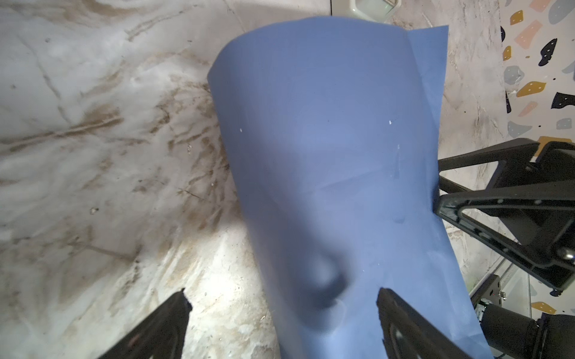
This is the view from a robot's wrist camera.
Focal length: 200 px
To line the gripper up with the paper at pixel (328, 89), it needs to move 2.4 centimeters to the right.
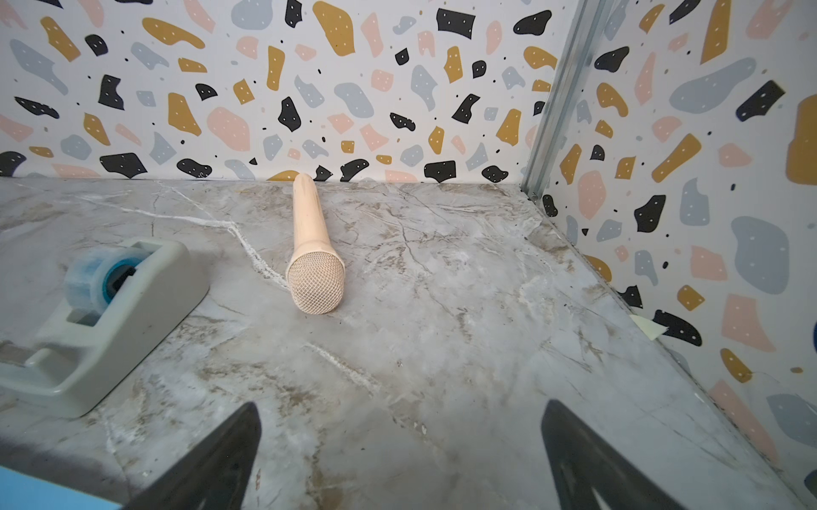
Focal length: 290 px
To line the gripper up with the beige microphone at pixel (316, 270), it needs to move 6.6 centimeters to the left.
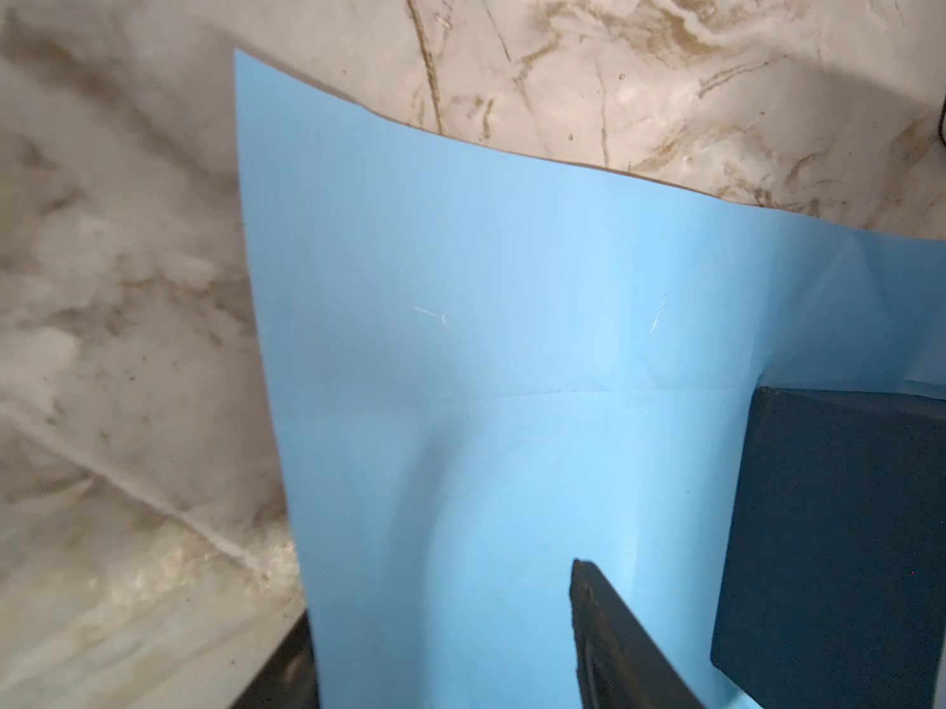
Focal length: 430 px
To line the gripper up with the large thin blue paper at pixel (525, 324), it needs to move 2.1 centimeters to the right.
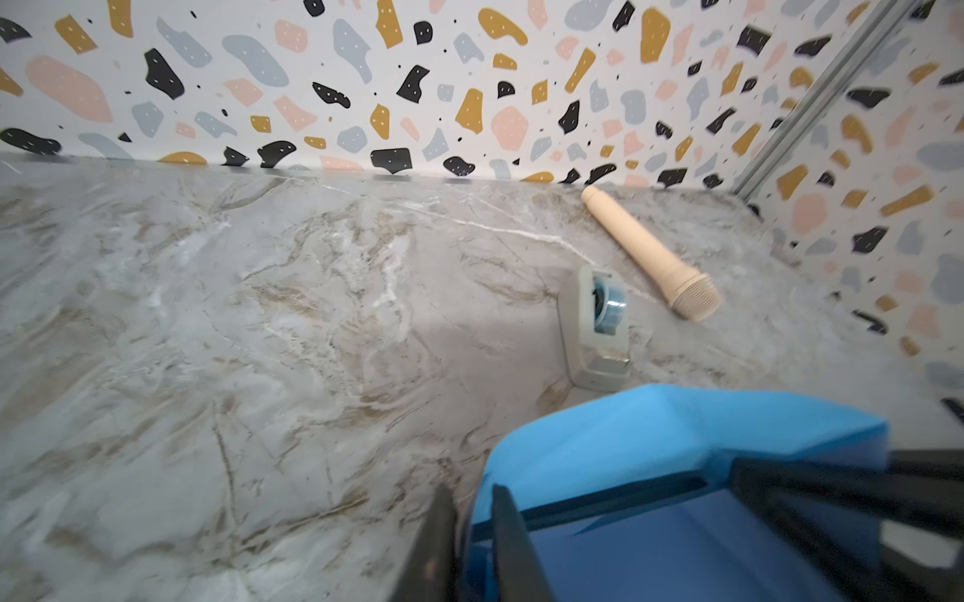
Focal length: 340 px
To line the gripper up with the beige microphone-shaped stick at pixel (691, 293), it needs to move 25.0 centimeters to the right.
